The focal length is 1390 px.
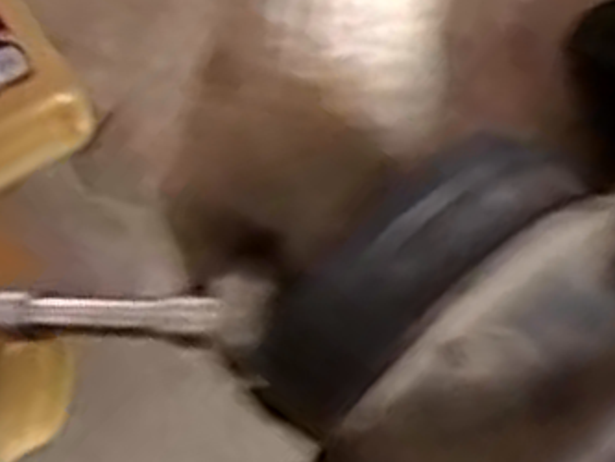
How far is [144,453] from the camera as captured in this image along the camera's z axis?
0.713 metres

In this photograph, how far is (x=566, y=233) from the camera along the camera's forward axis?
0.271m

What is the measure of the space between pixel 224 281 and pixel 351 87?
0.220ft

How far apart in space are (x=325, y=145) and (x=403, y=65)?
27 mm

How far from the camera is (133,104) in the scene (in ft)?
2.609

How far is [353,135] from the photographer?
334 millimetres

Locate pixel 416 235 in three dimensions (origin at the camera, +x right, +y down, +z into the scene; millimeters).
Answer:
(21, 1, 269)

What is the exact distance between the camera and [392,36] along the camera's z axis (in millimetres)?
335

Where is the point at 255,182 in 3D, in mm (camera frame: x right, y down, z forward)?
(-13, -12, 349)

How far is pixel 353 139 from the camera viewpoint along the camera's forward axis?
1.096ft

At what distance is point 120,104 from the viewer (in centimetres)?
79.6

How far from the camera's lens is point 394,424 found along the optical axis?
0.884 feet

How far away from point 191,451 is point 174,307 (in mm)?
348

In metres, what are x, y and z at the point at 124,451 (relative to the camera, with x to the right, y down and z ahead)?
(-0.094, 0.113, 0.712)

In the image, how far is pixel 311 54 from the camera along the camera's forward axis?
1.089ft

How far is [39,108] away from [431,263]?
1.709 ft
